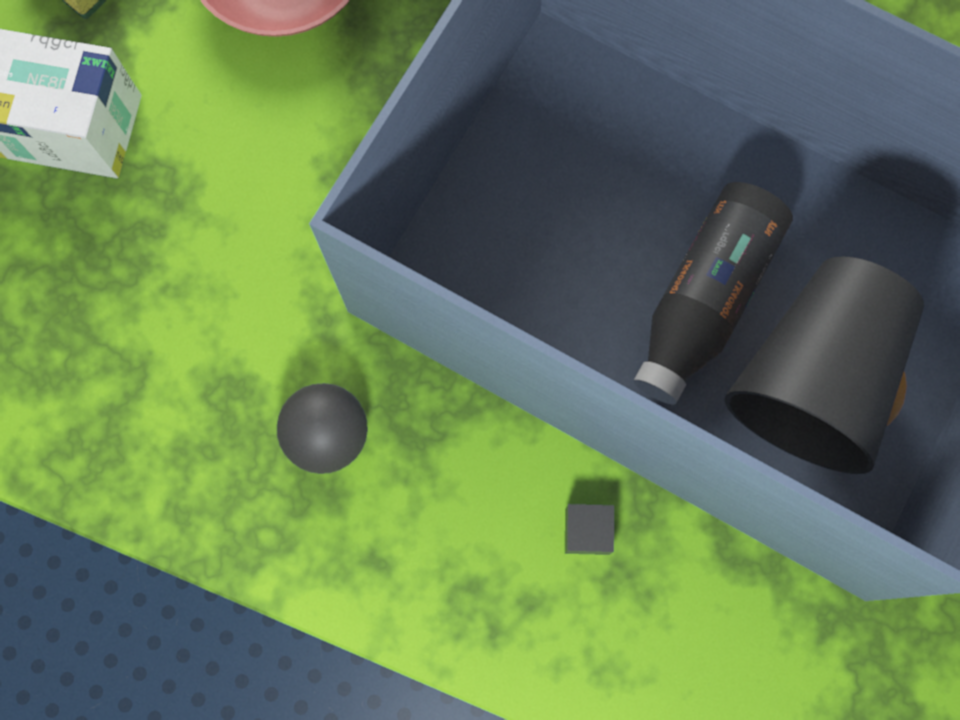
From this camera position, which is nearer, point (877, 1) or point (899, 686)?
point (899, 686)

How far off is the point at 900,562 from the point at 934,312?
23.8cm

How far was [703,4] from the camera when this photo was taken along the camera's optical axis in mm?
706

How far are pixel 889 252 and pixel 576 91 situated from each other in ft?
0.782

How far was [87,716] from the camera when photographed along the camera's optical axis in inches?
57.23

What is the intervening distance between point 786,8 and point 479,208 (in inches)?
9.24

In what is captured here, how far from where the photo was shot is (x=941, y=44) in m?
0.626

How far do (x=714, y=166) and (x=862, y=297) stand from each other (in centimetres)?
19.2

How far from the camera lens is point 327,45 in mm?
816

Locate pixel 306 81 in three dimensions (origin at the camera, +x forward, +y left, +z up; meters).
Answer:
(0.809, 0.122, 0.195)

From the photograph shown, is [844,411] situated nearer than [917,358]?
Yes

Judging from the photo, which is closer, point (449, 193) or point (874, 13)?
point (874, 13)

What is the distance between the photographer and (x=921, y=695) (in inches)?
27.99

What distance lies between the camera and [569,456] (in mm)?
747

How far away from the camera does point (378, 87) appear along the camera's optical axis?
0.808m

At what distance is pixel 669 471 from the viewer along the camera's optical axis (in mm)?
686

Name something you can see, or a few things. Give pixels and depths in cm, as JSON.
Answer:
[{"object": "bottle", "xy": [712, 287], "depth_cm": 71.7}, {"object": "cube", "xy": [589, 529], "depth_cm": 70.8}]

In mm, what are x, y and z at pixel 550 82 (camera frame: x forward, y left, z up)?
(805, -49, 193)
